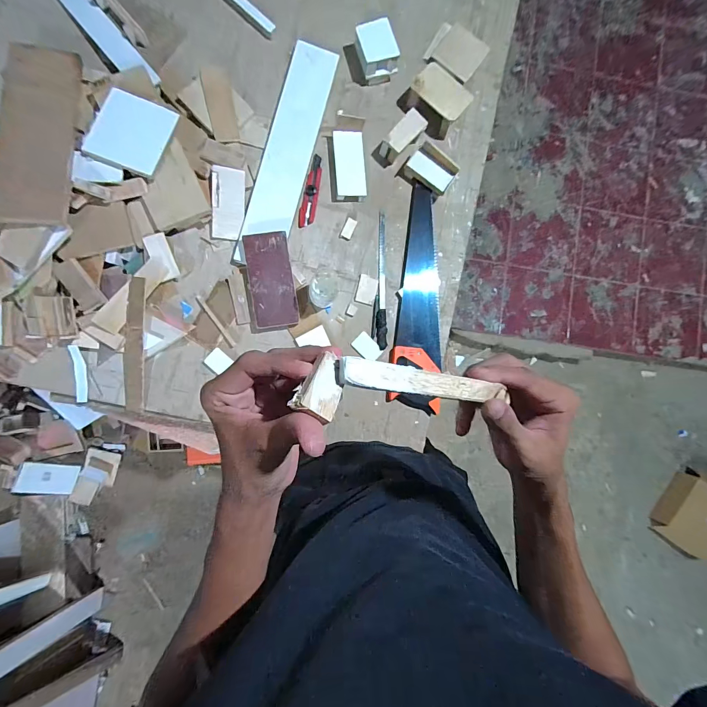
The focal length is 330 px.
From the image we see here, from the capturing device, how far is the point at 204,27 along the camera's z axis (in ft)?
2.327

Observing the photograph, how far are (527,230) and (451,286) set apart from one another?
0.866 m

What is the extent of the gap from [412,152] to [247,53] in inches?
16.24

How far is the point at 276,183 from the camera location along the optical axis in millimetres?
730

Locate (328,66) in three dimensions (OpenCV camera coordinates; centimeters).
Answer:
(-5.4, -62.6, 72.9)

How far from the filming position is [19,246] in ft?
1.957

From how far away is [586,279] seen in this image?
54.90 inches

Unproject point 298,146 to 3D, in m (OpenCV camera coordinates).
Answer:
(-0.119, -0.454, 0.732)

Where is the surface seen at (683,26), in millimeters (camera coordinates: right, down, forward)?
(1420, -1406, 1440)

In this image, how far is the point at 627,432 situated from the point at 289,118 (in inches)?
71.49

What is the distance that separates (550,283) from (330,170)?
1095 mm

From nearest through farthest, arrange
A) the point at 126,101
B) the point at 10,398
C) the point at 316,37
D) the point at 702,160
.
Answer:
1. the point at 126,101
2. the point at 316,37
3. the point at 10,398
4. the point at 702,160

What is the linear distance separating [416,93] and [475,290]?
79.6 cm

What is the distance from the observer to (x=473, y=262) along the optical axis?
53.66 inches

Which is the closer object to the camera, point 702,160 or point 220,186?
point 220,186

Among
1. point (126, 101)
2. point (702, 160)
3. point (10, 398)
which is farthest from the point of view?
point (702, 160)

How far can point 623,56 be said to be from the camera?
1363 millimetres

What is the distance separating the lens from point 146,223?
674mm

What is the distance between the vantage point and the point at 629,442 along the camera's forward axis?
1530 millimetres

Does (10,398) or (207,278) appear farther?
(10,398)

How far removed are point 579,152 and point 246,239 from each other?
148.5 centimetres

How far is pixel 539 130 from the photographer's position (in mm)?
1385
